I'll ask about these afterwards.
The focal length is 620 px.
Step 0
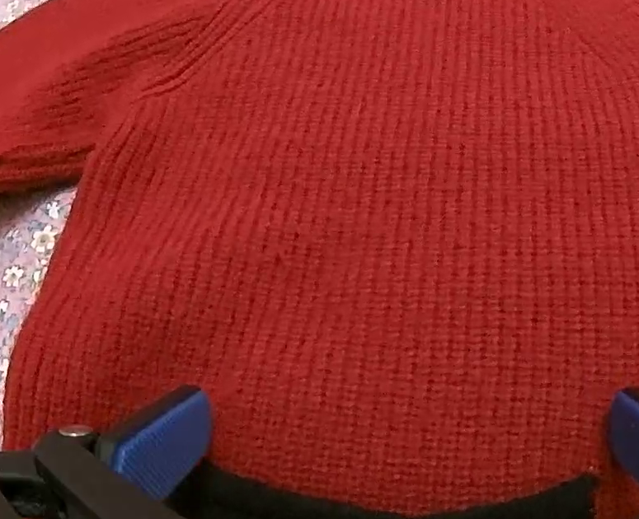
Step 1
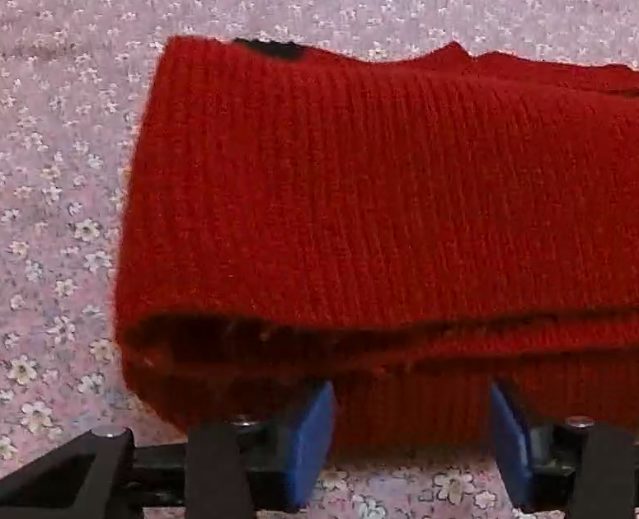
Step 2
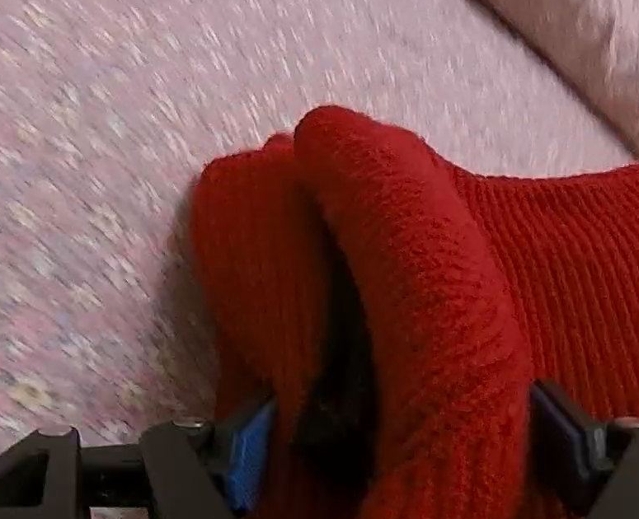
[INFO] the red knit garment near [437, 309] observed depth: 128mm
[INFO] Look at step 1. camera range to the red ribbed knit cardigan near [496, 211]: 173mm
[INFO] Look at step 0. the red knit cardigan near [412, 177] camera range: 184mm
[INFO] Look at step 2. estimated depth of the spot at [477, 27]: 576mm
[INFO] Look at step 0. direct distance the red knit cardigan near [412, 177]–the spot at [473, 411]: 74mm
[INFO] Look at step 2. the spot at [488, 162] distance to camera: 451mm
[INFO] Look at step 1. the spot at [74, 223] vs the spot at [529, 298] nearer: the spot at [529, 298]
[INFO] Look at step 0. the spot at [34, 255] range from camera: 208mm
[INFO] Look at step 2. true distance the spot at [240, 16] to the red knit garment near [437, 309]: 253mm
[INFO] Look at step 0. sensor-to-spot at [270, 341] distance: 167mm
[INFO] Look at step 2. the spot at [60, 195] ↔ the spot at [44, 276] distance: 32mm
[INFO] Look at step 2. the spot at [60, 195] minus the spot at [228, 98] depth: -86mm
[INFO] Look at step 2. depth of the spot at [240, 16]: 322mm
